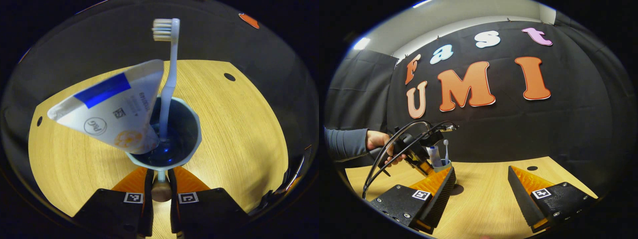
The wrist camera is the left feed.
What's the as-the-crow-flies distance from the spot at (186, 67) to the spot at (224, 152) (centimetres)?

About 38.4 centimetres, straight-line.

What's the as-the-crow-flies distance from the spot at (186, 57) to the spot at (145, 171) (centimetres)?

About 47.6 centimetres, straight-line.

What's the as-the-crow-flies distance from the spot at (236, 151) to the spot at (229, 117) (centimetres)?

About 12.3 centimetres, straight-line.

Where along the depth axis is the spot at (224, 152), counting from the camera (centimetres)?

Somewhere near 23.9 centimetres.

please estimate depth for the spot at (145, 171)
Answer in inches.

That's 4.2 inches.

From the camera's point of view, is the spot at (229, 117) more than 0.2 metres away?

Yep

